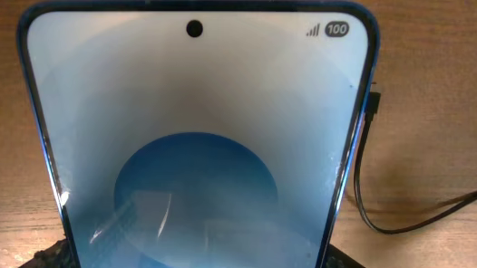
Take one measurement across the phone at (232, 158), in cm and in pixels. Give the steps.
Actual size ≈ 7.6 cm
Edge pixels: (45, 158), (350, 158)
Apparent size = 350 − 45 = 305 px
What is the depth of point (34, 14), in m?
0.06
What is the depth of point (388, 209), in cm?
29.3
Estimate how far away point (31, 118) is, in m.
0.27
